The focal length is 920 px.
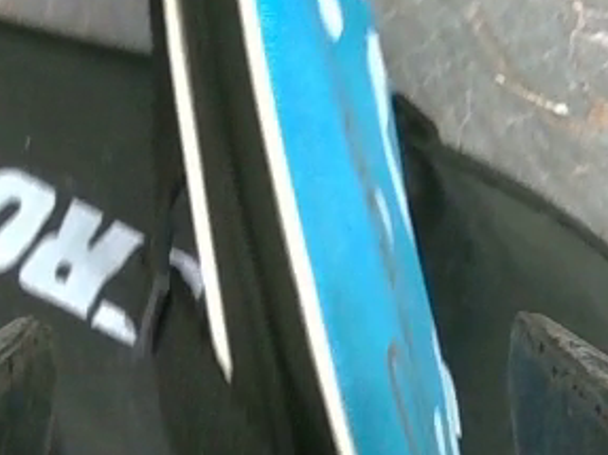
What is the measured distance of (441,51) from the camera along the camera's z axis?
1.301ft

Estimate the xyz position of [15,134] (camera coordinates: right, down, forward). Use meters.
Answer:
(-0.140, -0.045, 0.445)

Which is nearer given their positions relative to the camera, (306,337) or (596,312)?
(306,337)

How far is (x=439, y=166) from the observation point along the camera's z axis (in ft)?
1.260

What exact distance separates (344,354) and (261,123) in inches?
1.93

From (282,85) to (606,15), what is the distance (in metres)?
0.232

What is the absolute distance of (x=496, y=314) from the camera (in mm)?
379

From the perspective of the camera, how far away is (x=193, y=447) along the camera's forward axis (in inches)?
6.84

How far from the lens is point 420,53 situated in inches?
15.70

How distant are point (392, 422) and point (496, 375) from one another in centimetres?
19.6

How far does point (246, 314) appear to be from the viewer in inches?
7.02

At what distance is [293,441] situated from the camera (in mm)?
175

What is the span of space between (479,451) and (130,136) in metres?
0.212

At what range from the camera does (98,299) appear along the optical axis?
42.7 centimetres

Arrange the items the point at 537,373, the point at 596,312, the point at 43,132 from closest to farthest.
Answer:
the point at 537,373 → the point at 596,312 → the point at 43,132

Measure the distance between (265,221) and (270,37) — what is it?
0.041 meters

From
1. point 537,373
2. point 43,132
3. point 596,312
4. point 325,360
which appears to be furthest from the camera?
point 43,132

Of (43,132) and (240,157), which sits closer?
(240,157)

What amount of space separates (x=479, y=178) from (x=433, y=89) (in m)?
0.046

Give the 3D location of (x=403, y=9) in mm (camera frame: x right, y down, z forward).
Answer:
(43, -94, 399)

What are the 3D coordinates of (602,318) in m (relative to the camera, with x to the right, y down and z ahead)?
(0.119, 0.036, 0.369)

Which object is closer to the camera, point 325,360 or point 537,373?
point 537,373

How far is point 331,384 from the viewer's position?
177 millimetres
